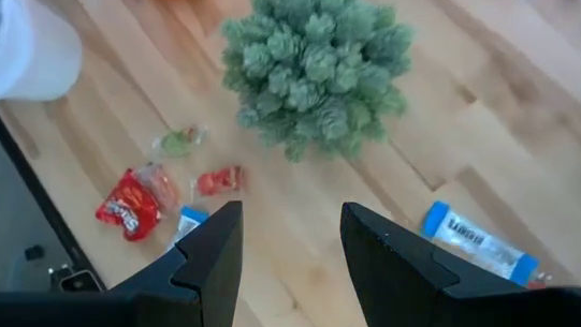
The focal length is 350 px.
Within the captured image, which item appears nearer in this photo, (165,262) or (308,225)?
(165,262)

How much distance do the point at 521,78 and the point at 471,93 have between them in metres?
0.043

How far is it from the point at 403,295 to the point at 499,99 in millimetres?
323

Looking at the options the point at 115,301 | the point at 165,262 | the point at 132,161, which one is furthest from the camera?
the point at 132,161

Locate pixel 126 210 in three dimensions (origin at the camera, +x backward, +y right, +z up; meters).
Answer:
(-0.388, -0.188, -0.054)

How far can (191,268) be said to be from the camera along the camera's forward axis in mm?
64

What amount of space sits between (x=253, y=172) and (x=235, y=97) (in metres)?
0.085

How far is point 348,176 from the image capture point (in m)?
0.359

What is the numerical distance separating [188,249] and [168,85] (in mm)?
365

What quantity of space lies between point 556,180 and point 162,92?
406 mm

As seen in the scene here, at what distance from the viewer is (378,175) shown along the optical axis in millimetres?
353

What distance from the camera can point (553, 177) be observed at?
32.5 cm

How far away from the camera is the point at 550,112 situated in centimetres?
32.6

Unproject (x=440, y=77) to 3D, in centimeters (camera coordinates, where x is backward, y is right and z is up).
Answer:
(-34.4, 14.4, 8.3)

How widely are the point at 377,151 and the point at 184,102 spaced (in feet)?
0.721

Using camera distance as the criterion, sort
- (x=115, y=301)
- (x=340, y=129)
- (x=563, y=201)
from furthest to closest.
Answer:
(x=563, y=201) → (x=340, y=129) → (x=115, y=301)

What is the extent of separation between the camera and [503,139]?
1.092ft

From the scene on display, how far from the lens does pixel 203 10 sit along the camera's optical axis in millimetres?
392

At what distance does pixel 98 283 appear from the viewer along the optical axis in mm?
402

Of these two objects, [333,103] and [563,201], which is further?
[563,201]

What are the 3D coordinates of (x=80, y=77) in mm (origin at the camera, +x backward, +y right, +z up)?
(-422, -266, 109)

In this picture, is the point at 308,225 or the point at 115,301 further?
the point at 308,225

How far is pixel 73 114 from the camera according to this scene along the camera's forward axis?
42.3 cm
